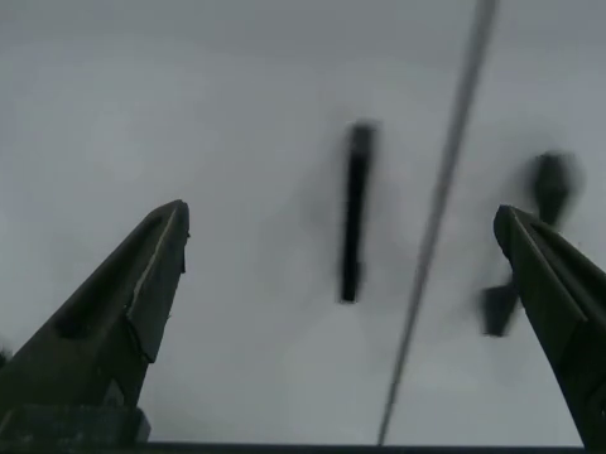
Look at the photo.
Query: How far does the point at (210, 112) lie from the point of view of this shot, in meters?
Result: 0.200 m
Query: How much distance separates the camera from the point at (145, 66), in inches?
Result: 7.4 in
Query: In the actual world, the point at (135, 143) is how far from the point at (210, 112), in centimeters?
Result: 5.0 cm
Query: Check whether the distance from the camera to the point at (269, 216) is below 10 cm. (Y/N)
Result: N
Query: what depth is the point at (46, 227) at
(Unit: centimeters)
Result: 29.6 cm
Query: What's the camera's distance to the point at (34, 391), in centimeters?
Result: 6.5 cm
